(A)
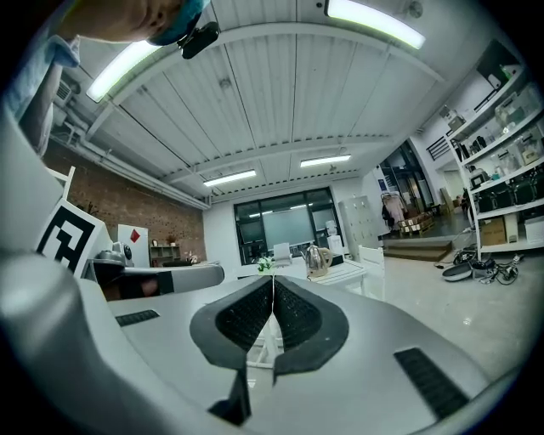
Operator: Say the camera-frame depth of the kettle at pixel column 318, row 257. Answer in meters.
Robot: about 0.82 m
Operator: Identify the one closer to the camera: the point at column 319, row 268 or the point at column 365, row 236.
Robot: the point at column 319, row 268
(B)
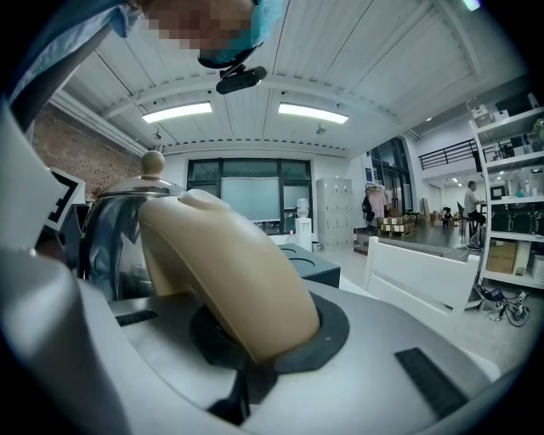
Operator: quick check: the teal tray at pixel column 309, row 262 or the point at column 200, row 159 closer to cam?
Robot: the teal tray at pixel column 309, row 262
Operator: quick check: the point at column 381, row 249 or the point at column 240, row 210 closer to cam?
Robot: the point at column 381, row 249
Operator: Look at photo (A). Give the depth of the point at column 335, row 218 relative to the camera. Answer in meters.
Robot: about 4.20 m
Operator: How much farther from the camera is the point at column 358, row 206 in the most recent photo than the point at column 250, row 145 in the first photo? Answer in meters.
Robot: 1.28 m
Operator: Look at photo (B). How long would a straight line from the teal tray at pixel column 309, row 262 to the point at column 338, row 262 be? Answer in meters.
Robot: about 2.42 m
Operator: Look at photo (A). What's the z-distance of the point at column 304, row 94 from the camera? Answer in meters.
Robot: about 1.39 m
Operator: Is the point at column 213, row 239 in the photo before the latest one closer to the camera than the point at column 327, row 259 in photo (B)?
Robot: nope
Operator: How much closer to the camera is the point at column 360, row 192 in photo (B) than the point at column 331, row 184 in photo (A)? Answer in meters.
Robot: 0.57 m
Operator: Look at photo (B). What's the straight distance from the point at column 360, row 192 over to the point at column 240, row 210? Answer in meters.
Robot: about 3.75 m
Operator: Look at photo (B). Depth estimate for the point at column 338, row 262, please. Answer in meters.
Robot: about 2.21 m
